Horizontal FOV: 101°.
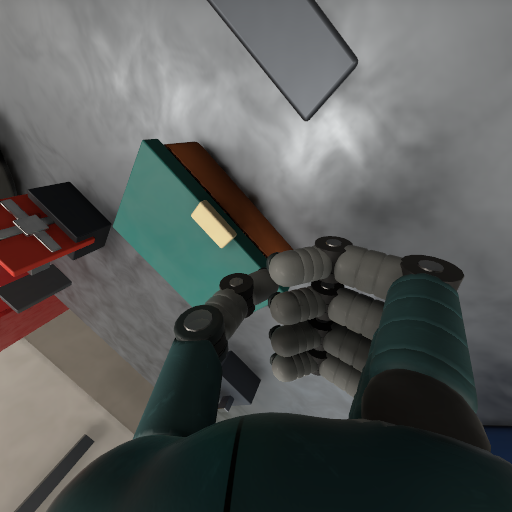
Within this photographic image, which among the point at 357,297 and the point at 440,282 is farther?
the point at 357,297

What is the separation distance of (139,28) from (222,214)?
19.6 cm

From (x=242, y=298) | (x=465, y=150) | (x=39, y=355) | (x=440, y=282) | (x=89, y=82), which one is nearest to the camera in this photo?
(x=440, y=282)

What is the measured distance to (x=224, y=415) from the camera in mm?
620

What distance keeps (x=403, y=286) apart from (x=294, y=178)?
16.7 cm

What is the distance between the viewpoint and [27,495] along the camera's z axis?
194.1 cm

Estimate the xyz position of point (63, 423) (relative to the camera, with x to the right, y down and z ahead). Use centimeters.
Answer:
(-209.5, 182.3, 227.5)

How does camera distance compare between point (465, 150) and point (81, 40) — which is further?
point (81, 40)

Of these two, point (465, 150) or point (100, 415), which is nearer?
point (465, 150)

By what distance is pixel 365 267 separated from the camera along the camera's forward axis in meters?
0.08

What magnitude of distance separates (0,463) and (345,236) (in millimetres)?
3570

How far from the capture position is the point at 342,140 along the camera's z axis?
177 millimetres

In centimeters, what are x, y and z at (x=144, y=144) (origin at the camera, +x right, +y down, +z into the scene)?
(-9.4, -9.4, 17.5)

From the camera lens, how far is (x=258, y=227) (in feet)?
0.72

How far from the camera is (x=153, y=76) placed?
8.51 inches

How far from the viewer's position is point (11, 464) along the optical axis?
6.450 ft

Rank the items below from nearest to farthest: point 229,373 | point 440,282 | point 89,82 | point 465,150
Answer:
point 440,282 < point 465,150 < point 89,82 < point 229,373

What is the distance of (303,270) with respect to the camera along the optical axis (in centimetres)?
8.4

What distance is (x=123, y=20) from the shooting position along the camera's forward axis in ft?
0.66

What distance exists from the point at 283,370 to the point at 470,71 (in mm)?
218

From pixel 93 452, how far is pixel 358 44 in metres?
3.68

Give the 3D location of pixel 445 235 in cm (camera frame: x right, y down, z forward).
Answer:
(16.3, -1.8, 18.0)

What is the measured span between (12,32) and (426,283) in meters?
0.50
